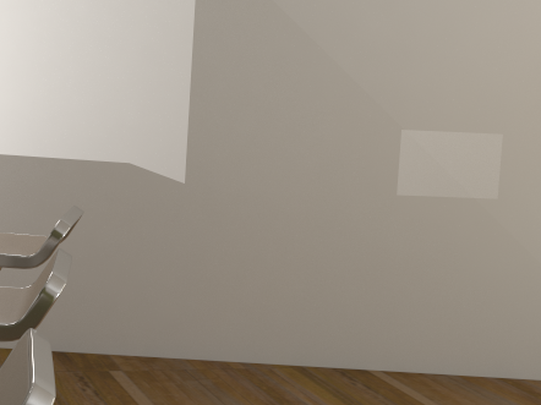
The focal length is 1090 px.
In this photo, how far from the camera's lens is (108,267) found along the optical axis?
488cm

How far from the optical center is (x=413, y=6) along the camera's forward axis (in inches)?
194

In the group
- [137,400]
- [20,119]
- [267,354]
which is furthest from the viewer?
[267,354]

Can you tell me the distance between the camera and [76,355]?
4862 millimetres

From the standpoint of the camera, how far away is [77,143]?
479cm

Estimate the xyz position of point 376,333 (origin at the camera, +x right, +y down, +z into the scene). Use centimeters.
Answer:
(48, 60, 511)

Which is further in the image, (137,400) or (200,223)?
(200,223)

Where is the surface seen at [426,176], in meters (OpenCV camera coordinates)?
(0.70, -0.12, 5.04)

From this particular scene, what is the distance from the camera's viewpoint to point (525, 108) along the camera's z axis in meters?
5.07

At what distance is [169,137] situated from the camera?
15.9 ft

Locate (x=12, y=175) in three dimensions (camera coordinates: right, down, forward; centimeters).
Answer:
(-115, -12, 476)

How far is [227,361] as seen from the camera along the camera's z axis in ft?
16.5

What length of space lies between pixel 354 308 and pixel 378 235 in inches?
14.0

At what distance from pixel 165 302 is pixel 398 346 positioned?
3.60ft

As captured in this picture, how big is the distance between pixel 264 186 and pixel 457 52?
105 cm

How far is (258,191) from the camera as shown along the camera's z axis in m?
4.94

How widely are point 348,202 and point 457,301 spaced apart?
69cm

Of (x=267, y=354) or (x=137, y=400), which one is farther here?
(x=267, y=354)

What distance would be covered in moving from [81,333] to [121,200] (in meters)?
0.64

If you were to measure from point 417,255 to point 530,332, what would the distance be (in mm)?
649

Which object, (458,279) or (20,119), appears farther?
(458,279)

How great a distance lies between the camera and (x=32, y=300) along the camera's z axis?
238 centimetres

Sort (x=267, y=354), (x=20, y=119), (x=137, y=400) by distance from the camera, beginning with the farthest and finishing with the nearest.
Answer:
(x=267, y=354) > (x=20, y=119) > (x=137, y=400)
